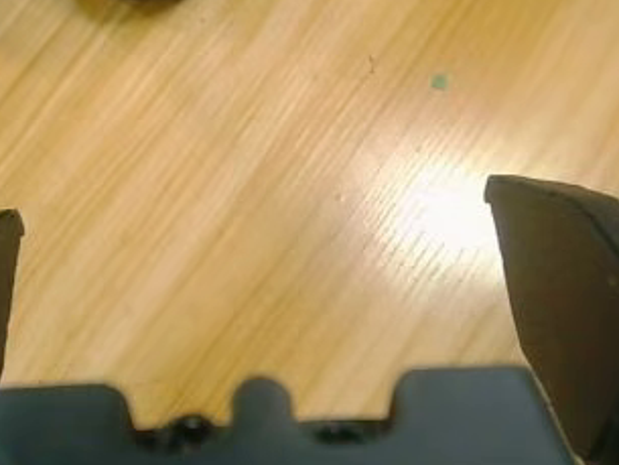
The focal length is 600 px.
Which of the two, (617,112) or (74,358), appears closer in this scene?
(74,358)

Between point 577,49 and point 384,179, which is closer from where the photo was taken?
point 384,179

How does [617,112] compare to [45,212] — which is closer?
[45,212]

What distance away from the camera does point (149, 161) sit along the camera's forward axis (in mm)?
263

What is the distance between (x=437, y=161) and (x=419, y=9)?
7.4cm

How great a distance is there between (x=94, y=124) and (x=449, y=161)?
0.524 feet

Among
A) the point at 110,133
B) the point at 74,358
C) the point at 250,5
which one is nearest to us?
the point at 74,358

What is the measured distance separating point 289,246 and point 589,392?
0.590 ft

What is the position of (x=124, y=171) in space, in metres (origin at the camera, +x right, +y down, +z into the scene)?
(-0.082, -0.027, 0.260)

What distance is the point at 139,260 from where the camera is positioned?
254 mm

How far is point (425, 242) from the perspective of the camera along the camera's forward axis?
10.65 inches

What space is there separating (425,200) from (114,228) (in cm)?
13.7

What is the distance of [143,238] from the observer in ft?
0.839

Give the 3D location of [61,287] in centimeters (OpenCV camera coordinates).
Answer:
(-10.6, 2.3, 24.7)

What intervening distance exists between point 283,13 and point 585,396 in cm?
23.6

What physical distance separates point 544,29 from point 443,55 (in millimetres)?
50

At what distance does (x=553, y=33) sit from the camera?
298 millimetres

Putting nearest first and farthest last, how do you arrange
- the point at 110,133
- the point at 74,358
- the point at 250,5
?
the point at 74,358, the point at 110,133, the point at 250,5

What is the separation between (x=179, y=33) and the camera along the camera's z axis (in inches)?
10.87

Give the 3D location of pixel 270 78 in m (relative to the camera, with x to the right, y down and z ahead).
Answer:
(-0.018, -0.070, 0.277)

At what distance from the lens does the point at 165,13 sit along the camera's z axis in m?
0.277

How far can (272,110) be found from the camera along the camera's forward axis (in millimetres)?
274

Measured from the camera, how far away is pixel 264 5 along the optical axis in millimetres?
284
